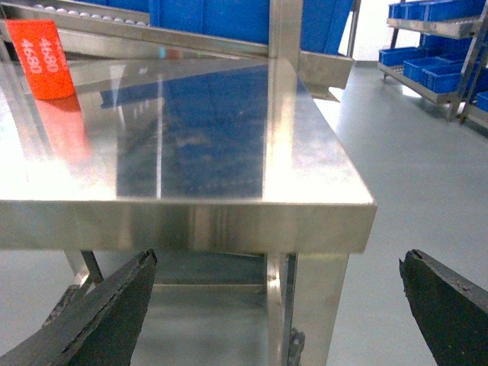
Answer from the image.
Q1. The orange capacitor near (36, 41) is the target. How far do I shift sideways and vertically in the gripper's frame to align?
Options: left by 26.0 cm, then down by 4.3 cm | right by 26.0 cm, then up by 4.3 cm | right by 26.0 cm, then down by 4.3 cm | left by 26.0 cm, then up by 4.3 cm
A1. left by 26.0 cm, then up by 4.3 cm

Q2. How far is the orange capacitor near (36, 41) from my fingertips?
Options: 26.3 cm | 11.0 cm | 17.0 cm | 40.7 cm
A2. 40.7 cm

